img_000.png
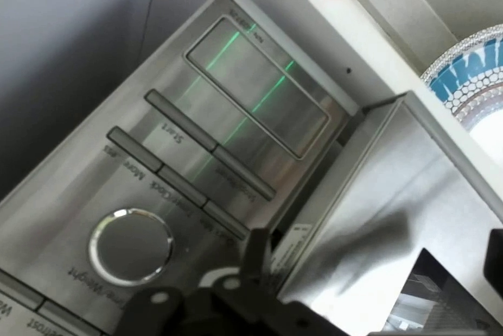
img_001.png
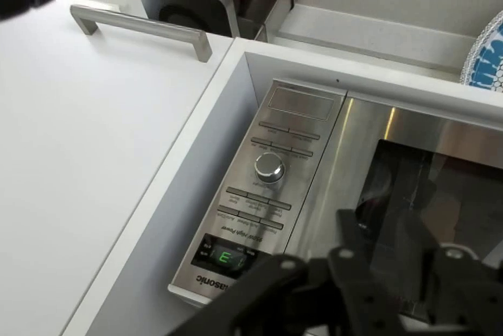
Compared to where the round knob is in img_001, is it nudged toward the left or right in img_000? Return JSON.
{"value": "left"}
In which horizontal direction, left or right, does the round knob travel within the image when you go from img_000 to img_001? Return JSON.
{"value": "right"}
